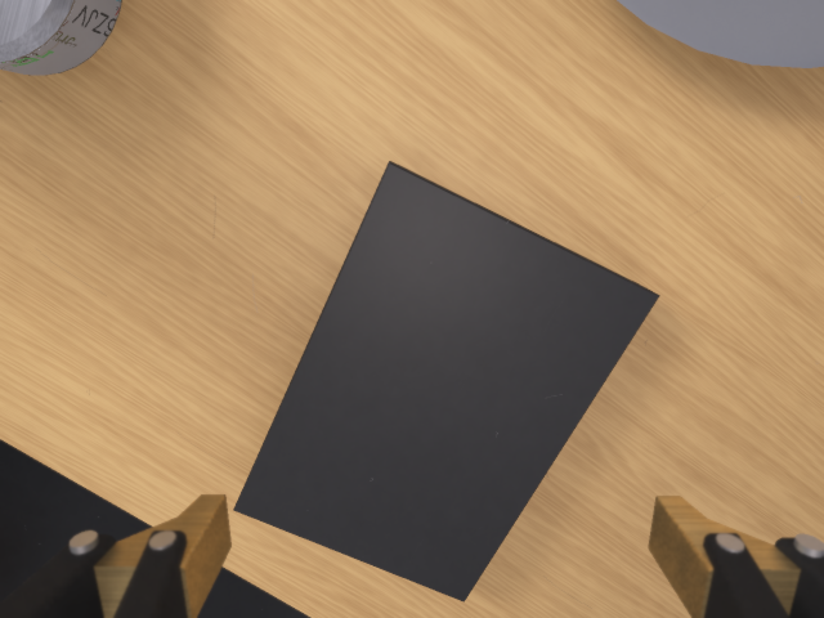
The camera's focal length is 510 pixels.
How far does the surface at [654, 200] sit from the gripper fingertips? 18.1 centimetres
How far should the hand move laterally to line up with the surface at [766, 458]? 17.8 centimetres to the right
What's the distance between the gripper's fingertips and the box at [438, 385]? 11.5 centimetres
